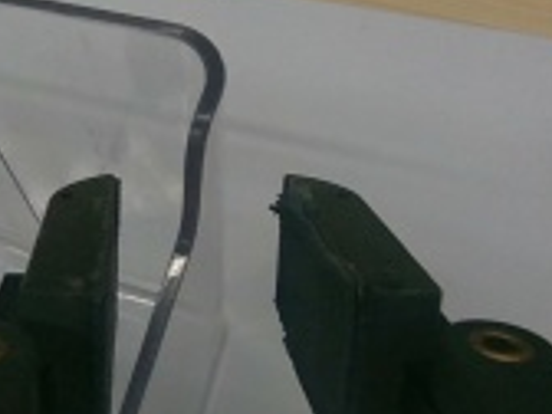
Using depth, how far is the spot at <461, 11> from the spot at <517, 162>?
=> approx. 0.071 m
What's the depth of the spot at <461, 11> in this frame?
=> approx. 0.241 m
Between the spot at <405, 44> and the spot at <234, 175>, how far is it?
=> approx. 0.062 m
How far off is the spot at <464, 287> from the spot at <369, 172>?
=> approx. 0.036 m
